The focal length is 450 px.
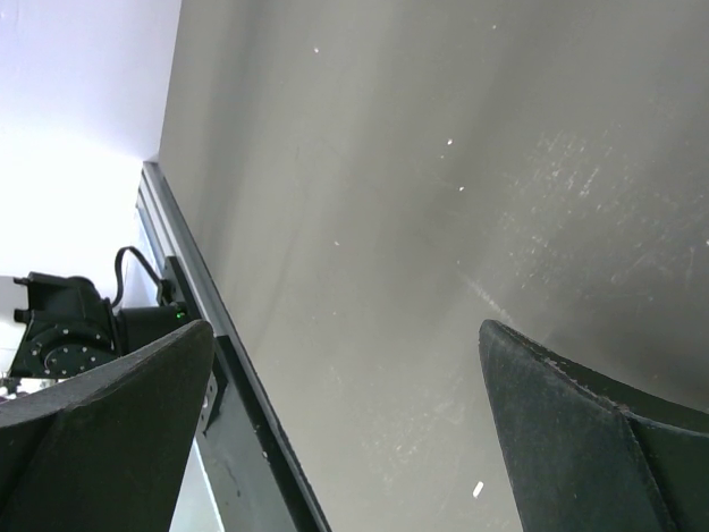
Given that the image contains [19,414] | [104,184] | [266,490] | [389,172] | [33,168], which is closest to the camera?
[19,414]

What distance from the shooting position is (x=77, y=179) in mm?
617

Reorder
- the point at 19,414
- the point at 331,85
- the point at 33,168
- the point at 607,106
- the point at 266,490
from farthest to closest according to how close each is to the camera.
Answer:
the point at 33,168, the point at 266,490, the point at 331,85, the point at 607,106, the point at 19,414

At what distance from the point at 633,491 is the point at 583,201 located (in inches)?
3.89

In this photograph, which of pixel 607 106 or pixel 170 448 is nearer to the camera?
pixel 170 448

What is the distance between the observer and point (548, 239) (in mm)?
153

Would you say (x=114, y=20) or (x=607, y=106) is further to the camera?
(x=114, y=20)

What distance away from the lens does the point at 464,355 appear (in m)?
0.184

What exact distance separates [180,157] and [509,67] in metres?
0.421

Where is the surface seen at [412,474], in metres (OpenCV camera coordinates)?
(0.027, 0.099, 0.208)

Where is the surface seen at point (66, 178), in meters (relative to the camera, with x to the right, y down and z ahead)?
(-0.397, -0.120, 0.609)

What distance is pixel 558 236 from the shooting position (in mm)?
150

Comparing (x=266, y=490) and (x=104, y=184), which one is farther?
(x=104, y=184)

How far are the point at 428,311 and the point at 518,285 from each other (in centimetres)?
4.7

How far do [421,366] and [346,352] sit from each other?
59 millimetres

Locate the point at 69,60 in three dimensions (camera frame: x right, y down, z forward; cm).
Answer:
(-34.2, -24.7, 53.2)

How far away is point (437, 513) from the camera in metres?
0.196

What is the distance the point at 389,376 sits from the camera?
0.221 metres

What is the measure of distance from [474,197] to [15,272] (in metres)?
0.721

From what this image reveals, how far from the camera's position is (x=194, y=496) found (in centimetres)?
46.1

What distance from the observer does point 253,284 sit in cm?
34.7

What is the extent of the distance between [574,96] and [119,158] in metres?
0.637

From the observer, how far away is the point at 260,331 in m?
0.338
